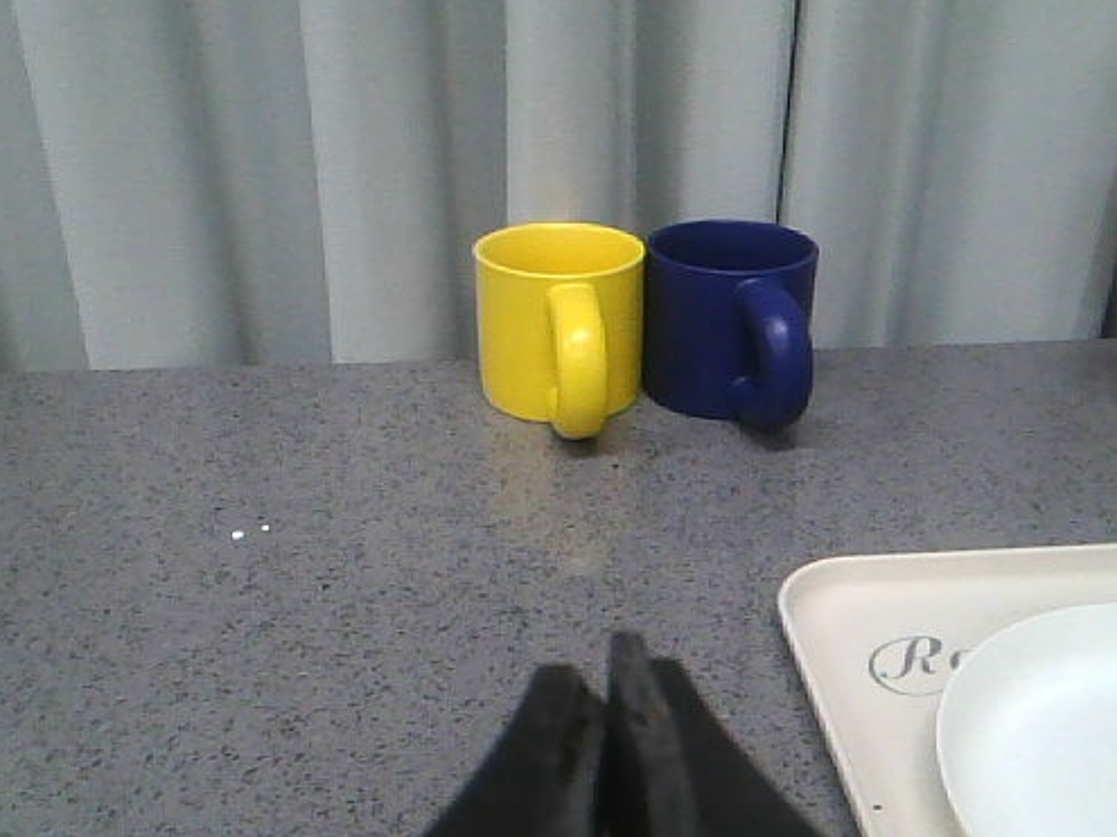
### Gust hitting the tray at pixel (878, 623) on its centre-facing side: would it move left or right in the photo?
right

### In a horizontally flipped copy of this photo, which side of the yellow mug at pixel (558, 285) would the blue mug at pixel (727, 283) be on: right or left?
left

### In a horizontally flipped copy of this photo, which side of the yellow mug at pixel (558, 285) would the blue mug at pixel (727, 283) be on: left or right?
left

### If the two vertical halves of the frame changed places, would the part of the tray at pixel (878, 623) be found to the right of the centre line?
no

